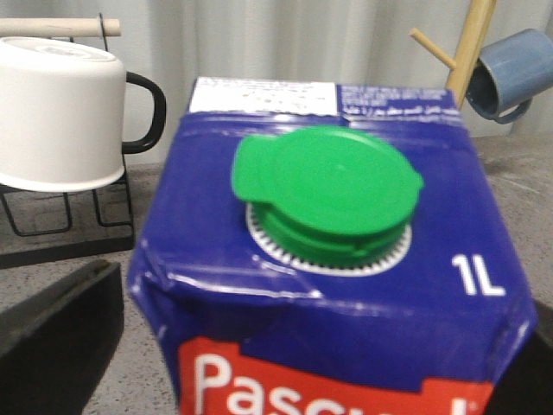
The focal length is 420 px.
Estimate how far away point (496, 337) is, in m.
0.06
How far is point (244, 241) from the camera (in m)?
0.07
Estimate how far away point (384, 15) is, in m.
0.54
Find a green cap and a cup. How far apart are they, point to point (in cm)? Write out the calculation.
Green cap: pixel (331, 190), depth ≈ 7.3 cm
Cup: pixel (62, 88), depth ≈ 26.9 cm
Offset across the image ≈ 15.7 cm
Depth offset = 26.9 - 7.3 = 19.6 cm
Straight-line distance = sqrt(offset across the image^2 + depth offset^2) = sqrt(15.7^2 + 19.6^2) = 25.1 cm
